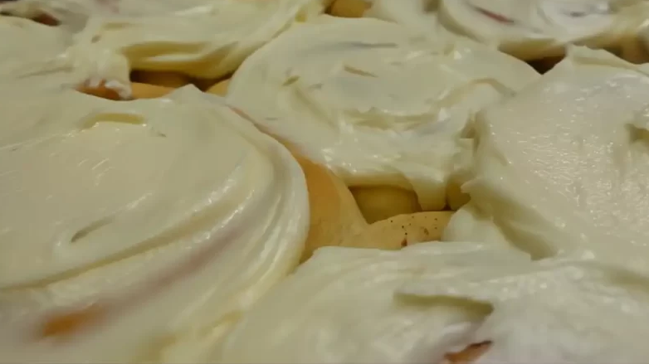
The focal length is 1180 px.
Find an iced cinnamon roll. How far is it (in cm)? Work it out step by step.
Position in the image: (375, 101)
Endpoints: (230, 83), (534, 80)
Span in the image = √((534 − 230)² + (83 − 80)²) = 304 px
Real span ≈ 7.5 cm
Depth = focal length × real span ÷ span in the image = 1180 × 7.5 ÷ 304 = 29.1 cm
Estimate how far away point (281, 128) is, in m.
0.279
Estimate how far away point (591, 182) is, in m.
0.253
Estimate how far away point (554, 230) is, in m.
0.239
